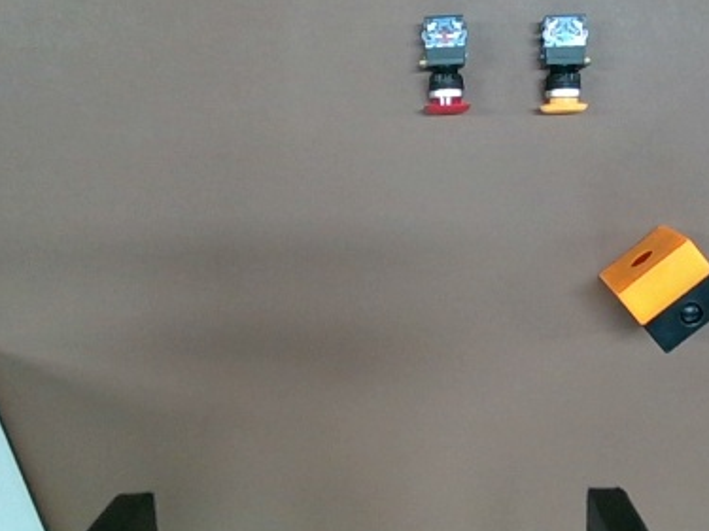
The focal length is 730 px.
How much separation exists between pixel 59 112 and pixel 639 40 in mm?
506

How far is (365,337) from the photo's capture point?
67.3cm

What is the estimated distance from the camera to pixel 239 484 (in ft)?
2.360

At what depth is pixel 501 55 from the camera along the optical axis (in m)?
0.605

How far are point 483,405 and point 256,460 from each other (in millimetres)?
221

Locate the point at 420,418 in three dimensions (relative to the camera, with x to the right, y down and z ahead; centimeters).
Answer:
(6.2, 14.2, 68.4)

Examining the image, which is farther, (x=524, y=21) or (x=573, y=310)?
(x=573, y=310)

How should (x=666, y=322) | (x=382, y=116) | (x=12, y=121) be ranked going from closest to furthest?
(x=666, y=322) → (x=382, y=116) → (x=12, y=121)

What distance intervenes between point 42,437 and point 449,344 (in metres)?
0.399

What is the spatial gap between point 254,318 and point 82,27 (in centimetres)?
29.4

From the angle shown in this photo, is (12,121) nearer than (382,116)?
No

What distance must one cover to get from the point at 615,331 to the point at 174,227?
407 mm

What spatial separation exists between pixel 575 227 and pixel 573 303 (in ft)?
0.226

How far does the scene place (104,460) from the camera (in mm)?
729

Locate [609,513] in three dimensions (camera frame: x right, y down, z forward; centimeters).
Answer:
(4.8, 4.7, 13.6)

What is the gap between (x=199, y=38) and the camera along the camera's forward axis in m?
0.633

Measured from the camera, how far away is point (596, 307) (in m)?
0.641

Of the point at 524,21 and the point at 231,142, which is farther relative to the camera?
the point at 231,142

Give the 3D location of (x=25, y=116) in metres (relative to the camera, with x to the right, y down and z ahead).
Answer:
(-0.289, -0.132, 0.666)

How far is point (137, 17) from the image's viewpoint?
636mm

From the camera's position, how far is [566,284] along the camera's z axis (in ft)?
2.100

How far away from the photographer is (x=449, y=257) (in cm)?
64.8

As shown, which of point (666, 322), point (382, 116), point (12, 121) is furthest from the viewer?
point (12, 121)
